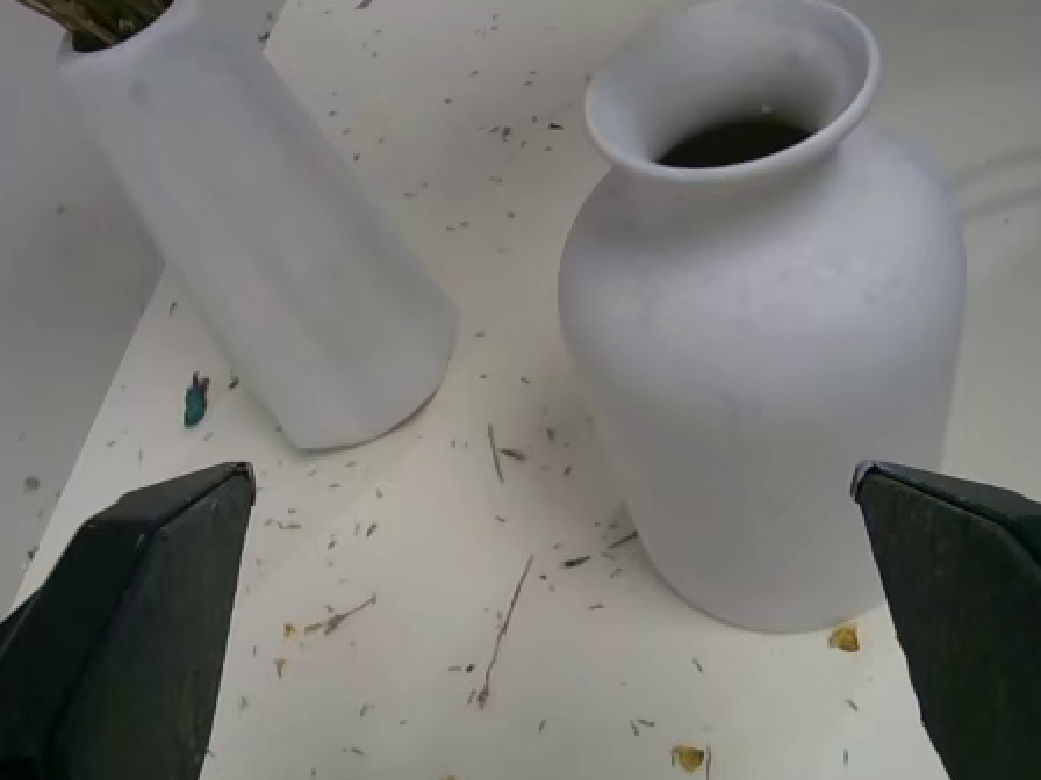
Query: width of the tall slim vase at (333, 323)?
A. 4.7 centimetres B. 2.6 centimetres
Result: A. 4.7 centimetres
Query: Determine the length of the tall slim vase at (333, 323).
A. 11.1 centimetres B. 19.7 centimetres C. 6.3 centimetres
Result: A. 11.1 centimetres
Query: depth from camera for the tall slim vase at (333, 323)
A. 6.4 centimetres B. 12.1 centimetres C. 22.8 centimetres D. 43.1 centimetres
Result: C. 22.8 centimetres
